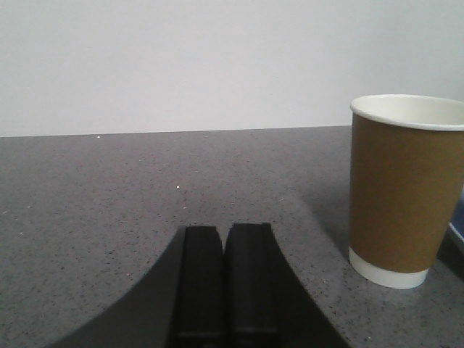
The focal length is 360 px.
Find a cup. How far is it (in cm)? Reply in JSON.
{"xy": [403, 190], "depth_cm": 23.6}
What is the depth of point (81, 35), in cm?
56.6
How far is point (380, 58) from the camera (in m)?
0.631
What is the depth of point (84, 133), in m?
0.623
